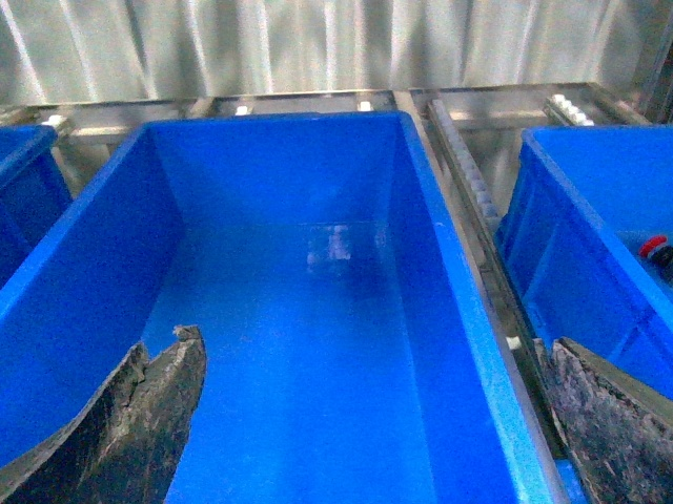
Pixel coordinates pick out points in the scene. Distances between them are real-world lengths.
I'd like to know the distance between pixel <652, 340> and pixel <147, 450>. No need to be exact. 35 centimeters
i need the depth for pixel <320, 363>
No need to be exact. 48 centimeters
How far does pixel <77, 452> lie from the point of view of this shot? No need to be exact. 6 centimeters
